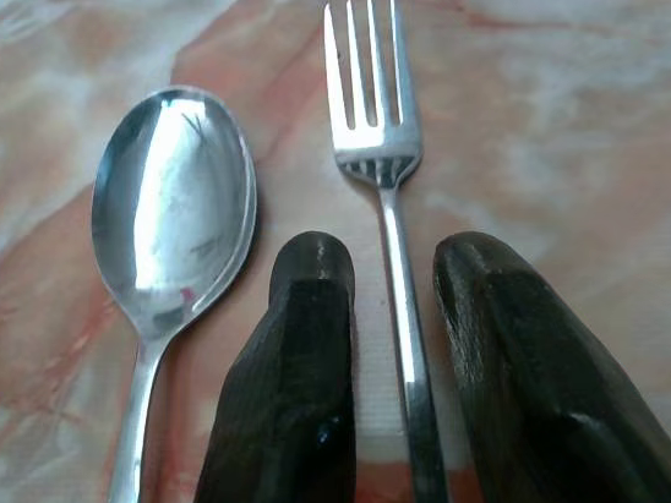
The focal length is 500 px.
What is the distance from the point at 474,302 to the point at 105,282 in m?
0.081

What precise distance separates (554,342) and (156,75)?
0.132 meters

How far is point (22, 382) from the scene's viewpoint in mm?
105

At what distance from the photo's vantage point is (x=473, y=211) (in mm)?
113

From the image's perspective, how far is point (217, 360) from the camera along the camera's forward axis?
100 mm

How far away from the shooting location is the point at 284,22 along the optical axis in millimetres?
153

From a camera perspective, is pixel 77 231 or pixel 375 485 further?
pixel 77 231

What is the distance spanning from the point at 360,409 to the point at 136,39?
0.443 ft

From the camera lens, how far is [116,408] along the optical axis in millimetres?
100

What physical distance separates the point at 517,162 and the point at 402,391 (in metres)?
0.063

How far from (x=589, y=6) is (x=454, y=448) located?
0.128 metres

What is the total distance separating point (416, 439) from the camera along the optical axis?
3.29 inches

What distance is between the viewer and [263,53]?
147mm

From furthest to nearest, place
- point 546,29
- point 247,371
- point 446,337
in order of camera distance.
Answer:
point 546,29 → point 446,337 → point 247,371

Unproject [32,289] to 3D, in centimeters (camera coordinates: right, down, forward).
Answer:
(-7.3, 0.9, 11.5)

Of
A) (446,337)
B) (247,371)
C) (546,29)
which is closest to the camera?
(247,371)

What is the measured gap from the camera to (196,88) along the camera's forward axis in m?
0.136

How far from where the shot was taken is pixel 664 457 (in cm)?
5.7

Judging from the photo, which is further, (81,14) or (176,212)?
(81,14)

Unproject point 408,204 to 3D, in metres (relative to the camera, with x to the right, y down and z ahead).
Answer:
(0.017, -0.011, 0.115)

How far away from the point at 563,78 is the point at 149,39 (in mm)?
124

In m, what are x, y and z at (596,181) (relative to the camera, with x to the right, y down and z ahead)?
(0.061, -0.016, 0.115)

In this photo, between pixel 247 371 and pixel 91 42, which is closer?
pixel 247 371
